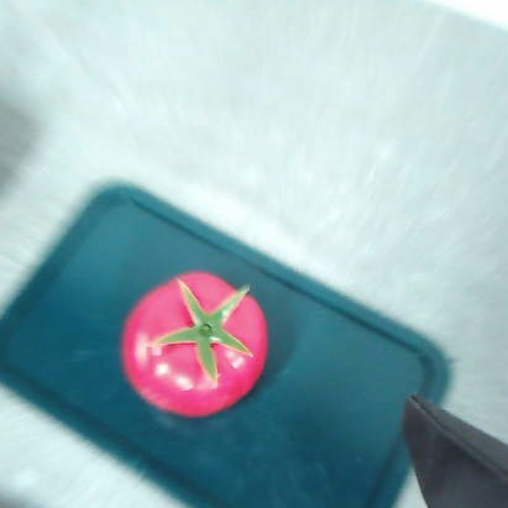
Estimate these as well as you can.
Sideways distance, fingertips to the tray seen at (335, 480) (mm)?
80 millimeters to the right
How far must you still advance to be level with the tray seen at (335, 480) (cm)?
15.7 centimeters
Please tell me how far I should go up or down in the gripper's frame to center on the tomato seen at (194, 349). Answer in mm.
67 millimeters down
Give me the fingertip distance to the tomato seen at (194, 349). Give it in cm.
17.0 centimeters
